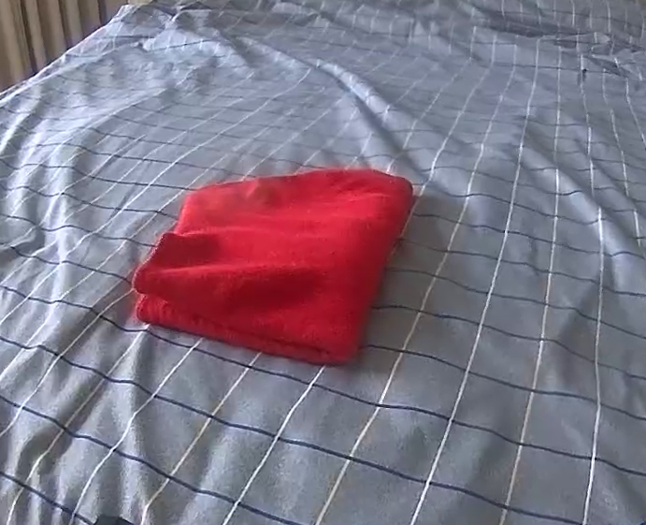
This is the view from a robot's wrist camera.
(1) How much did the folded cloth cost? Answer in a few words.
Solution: Can't tell from the photo.
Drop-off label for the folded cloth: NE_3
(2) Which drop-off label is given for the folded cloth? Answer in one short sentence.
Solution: The drop-off label for the folded cloth is NE_3.
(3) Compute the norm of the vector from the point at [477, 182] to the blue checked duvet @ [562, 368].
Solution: Approx. 27.8 cm
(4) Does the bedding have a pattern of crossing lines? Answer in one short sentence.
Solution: Yes, the bedding has a pattern of crossing lines.
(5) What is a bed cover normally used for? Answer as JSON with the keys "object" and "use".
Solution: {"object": "bed cover", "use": "covering a bed"}
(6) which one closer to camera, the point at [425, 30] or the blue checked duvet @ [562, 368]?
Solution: The blue checked duvet @ [562, 368]
